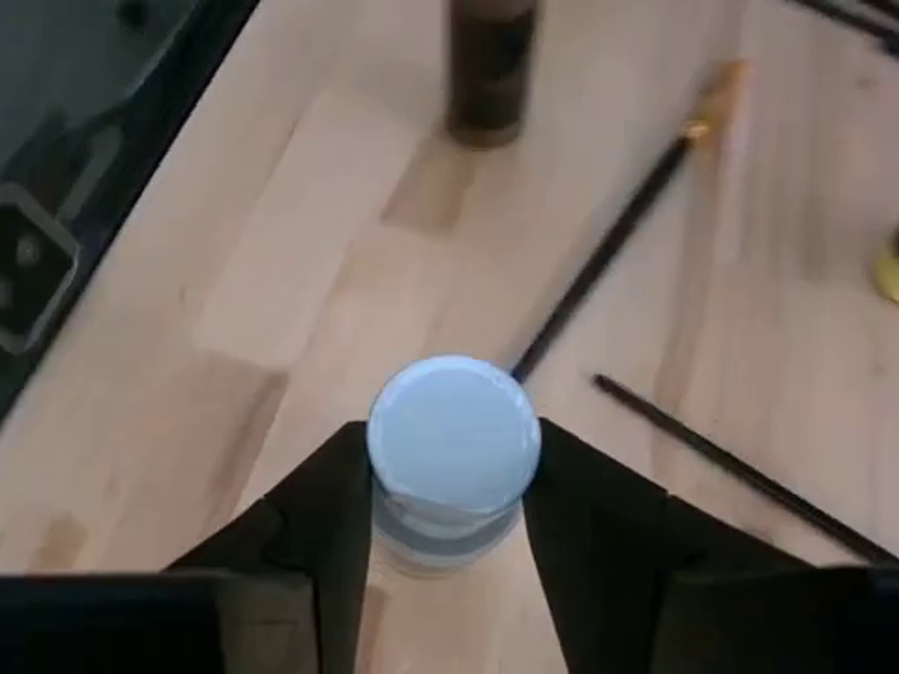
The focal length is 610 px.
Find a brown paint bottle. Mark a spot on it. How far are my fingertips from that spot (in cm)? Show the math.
Where the fingertips would meet: pixel (455, 441), depth ≈ 10.9 cm
Brown paint bottle: pixel (482, 43), depth ≈ 20.8 cm
Ahead = object depth - fingertip depth = 20.8 - 10.9 = 9.9 cm
Right of the fingertips ≈ 1.9 cm
Down from the fingertips ≈ -11.9 cm
Total distance = sqrt(ahead^2 + right^2 + down^2) = sqrt(9.9^2 + 1.9^2 + (-11.9)^2) = 15.6 cm
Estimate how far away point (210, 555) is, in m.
0.061
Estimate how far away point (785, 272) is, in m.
0.219
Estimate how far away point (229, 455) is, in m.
0.206
